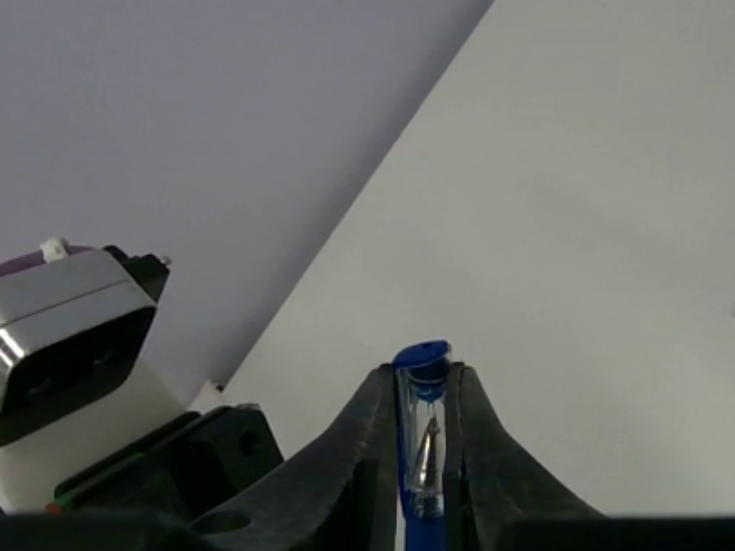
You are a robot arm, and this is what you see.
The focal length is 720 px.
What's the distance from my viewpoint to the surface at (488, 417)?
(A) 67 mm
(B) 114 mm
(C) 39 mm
B
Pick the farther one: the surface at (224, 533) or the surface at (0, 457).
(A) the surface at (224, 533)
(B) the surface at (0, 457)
B
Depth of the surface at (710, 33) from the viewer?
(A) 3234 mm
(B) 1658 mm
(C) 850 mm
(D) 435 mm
D
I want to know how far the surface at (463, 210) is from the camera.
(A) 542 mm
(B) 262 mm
A
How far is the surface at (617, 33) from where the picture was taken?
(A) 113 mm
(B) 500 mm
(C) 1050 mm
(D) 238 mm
B
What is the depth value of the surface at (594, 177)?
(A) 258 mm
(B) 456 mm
B
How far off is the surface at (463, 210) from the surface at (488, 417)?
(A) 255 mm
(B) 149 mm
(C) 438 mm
C
